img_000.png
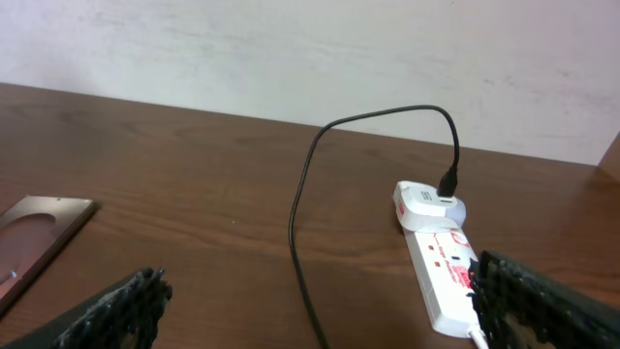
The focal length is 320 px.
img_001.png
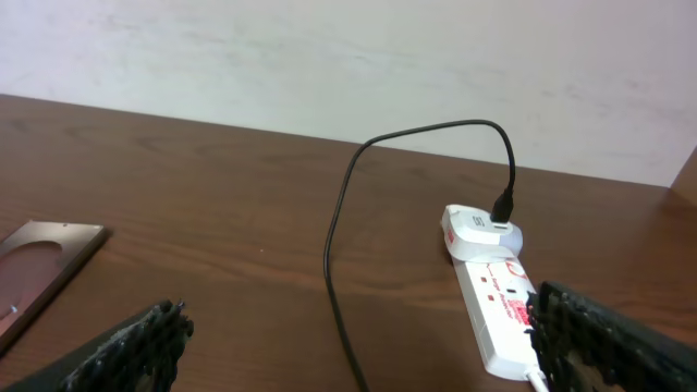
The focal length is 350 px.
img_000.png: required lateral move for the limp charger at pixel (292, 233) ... left
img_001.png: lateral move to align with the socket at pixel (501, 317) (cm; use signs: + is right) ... +12.7
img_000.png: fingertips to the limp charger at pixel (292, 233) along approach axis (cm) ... 21.9
